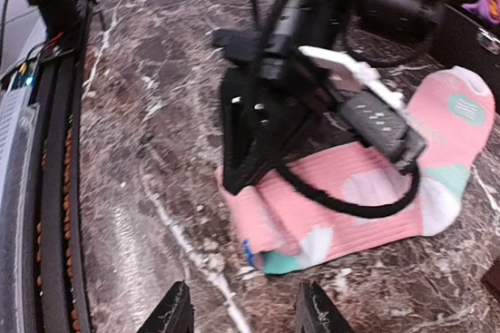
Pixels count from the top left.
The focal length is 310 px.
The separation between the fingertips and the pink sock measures 16.0cm.
